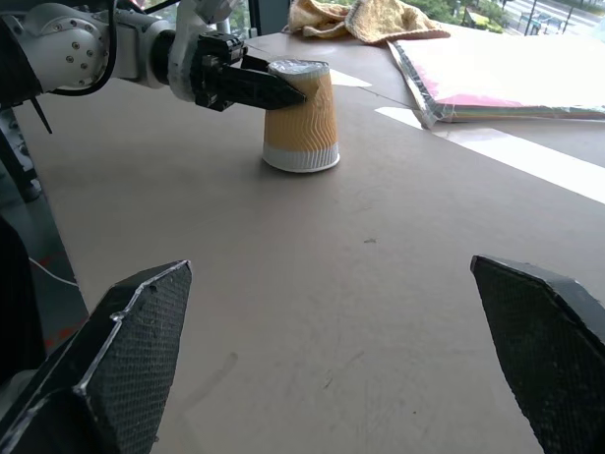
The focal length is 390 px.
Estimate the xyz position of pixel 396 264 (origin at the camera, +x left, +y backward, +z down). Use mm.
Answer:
(-63, -260, 25)

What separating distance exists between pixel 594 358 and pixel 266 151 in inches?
12.89

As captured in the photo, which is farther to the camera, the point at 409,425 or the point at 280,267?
the point at 280,267

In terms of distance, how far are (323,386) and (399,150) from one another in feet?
0.827

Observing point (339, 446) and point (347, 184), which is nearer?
point (339, 446)

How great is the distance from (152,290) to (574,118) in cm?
48.8

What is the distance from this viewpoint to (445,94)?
44.3 cm

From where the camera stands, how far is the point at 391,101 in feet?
1.546

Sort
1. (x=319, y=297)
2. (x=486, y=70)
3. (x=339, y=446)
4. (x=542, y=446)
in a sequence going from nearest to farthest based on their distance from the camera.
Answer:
(x=542, y=446) < (x=339, y=446) < (x=319, y=297) < (x=486, y=70)

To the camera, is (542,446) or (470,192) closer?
(542,446)

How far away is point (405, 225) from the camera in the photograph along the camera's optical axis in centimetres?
29.0

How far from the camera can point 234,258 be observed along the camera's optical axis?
0.274 metres

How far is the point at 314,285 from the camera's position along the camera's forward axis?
0.249 metres

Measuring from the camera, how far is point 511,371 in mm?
84

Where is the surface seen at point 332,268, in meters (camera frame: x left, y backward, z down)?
(-0.020, -0.261, 0.028)

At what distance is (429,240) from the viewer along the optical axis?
27.6cm

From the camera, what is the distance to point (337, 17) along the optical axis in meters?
0.692

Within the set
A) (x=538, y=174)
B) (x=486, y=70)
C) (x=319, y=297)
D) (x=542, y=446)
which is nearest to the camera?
(x=542, y=446)

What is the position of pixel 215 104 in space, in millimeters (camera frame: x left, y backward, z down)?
(77, -345, -110)

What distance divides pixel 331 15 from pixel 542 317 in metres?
0.737

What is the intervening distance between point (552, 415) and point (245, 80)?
30.8 cm

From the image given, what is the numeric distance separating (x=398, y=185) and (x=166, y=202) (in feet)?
0.648

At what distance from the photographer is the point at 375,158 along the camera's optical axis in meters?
0.368
